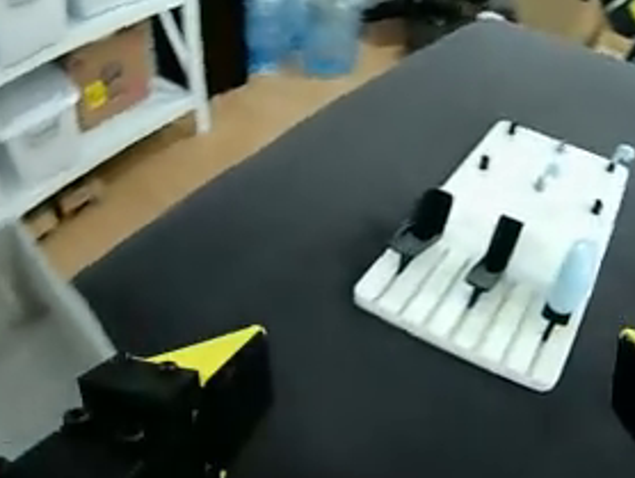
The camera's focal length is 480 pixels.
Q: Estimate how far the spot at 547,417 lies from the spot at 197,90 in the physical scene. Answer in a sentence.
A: Taking depth into account, the spot at 197,90 and the spot at 547,417 are 175.5 cm apart.
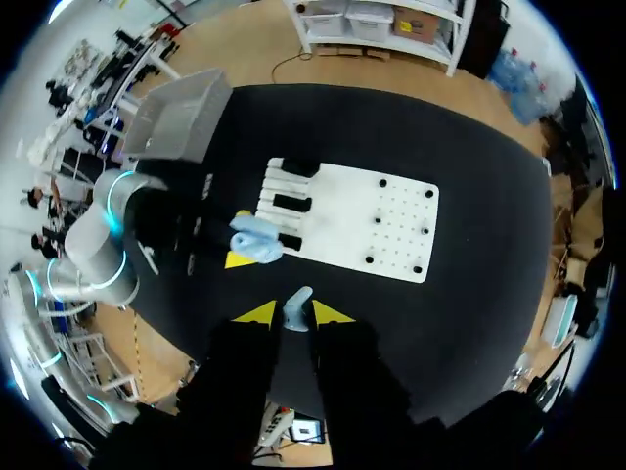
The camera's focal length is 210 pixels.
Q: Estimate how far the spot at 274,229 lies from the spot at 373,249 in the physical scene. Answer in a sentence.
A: Taking depth into account, the spot at 373,249 and the spot at 274,229 are 17.7 cm apart.
